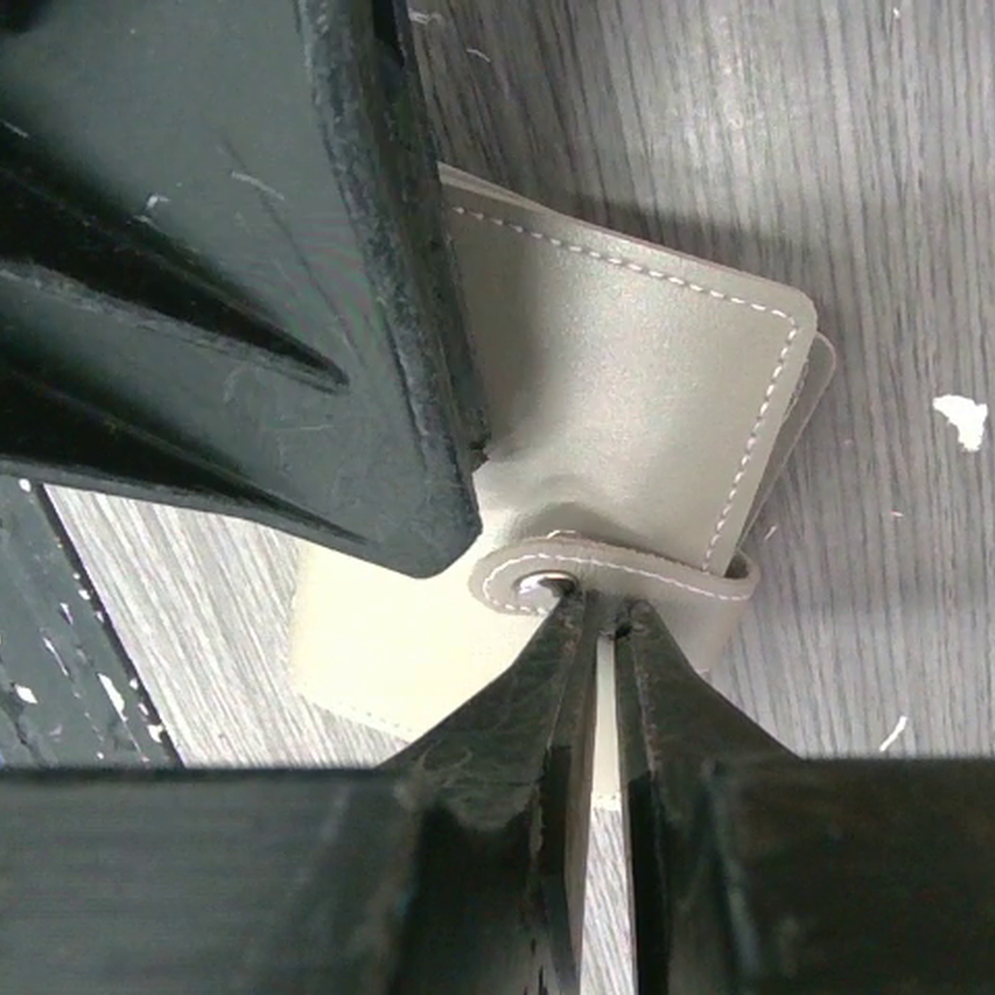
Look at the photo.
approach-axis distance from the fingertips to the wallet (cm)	1.7
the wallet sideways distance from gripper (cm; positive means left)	-0.8
